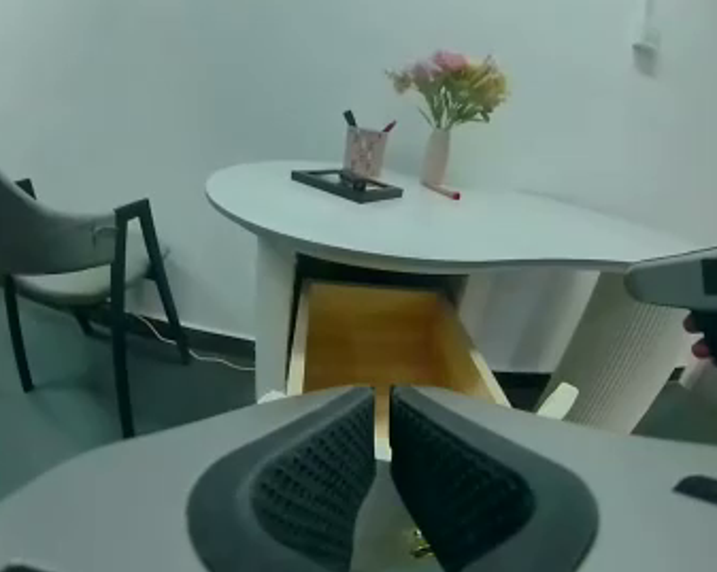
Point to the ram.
I can't spot any ram.
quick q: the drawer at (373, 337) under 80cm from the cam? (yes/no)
Yes.
